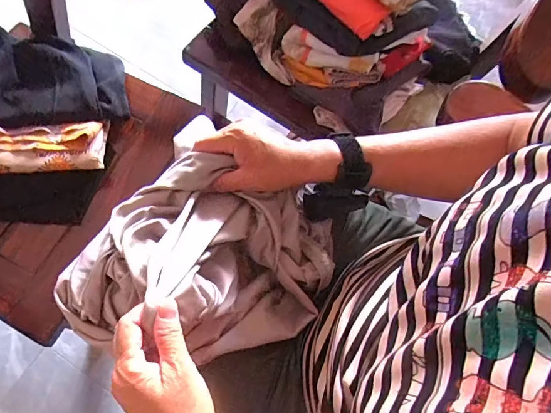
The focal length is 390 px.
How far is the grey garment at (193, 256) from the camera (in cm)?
39.3
